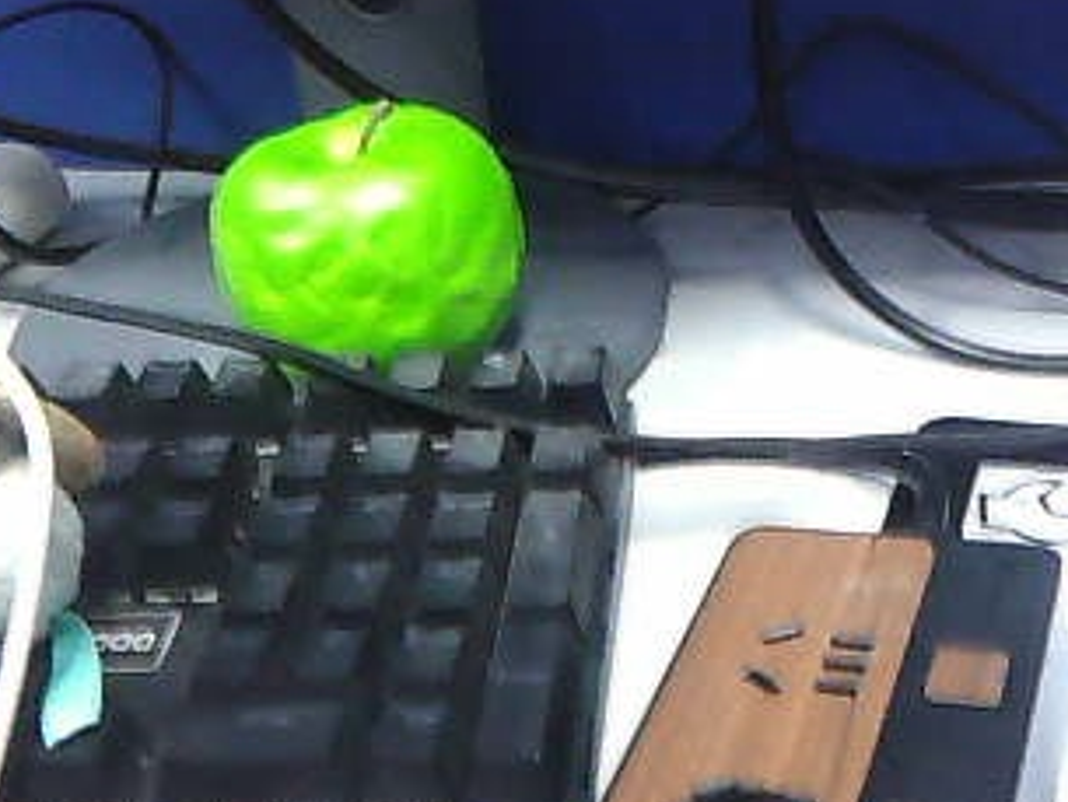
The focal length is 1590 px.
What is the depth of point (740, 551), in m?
0.335
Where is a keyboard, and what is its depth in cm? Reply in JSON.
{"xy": [348, 593], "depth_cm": 31.7}
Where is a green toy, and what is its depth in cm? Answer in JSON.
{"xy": [369, 222], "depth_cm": 39.0}
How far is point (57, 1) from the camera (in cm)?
58.9
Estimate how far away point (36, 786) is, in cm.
28.8
